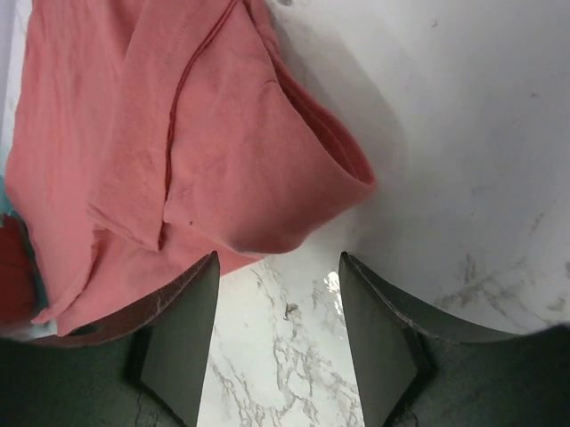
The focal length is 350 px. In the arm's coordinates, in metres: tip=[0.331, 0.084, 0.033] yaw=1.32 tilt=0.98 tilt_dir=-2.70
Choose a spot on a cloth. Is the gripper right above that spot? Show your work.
Cloth: pixel (171, 146)
Spot straight below the gripper: (312, 252)
Error right in the image: about -0.079 m
Error up in the image: about 0.051 m
Image right, in the arm's axes = (cos(yaw), sin(yaw)) = (cos(1.32), sin(1.32)) = (0.248, 0.969)
Image up, in the arm's axes = (-sin(yaw), cos(yaw)) = (-0.969, 0.248)
Move = error right * image right + error up * image up = -0.079 * (0.248, 0.969) + 0.051 * (-0.969, 0.248) = (-0.069, -0.064) m
New position = tip + move = (0.331, 0.084) + (-0.069, -0.064) = (0.262, 0.020) m
Length of the move = sqrt((-0.069)^2 + (-0.064)^2) = 0.094 m
Lined up (within 0.02 m)? 0.094 >= 0.02, so no
